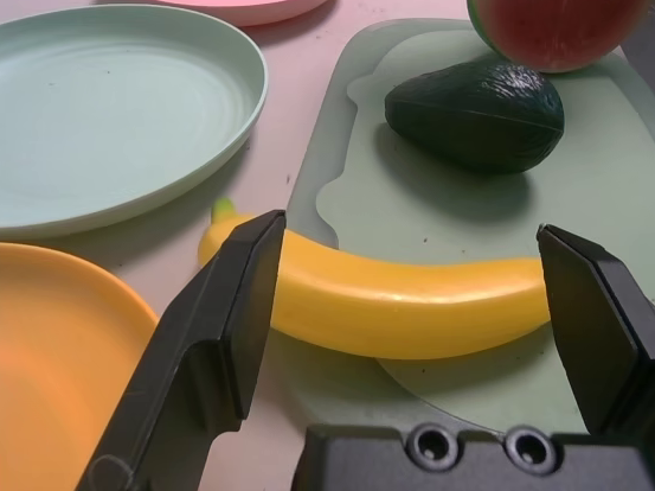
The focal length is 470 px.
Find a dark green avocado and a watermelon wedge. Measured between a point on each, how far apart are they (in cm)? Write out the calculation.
Dark green avocado: at (487, 115), depth ~ 21.0 cm
Watermelon wedge: at (556, 23), depth ~ 29.9 cm
Gap in the image plane ~ 10.3 cm
Depth gap = 29.9 - 21.0 = 8.9 cm
Straight-line distance = sqrt(gap in the image plane**2 + depth gap**2) = sqrt(10.3**2 + 8.9**2) = 13.6 cm
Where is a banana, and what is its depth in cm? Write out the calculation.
Pixel: (340, 301)
Edge pixels: (405, 358), (416, 265)
Size in the image = sqrt((416 - 405)**2 + (358 - 265)**2) = 94 px
Actual size ~ 3.2 cm
Distance = focal length * actual size / size in the image = 470 * 3.2 / 94 = 16.0 cm
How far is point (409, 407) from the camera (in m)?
0.161
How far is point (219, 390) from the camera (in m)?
0.085
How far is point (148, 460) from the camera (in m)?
0.063
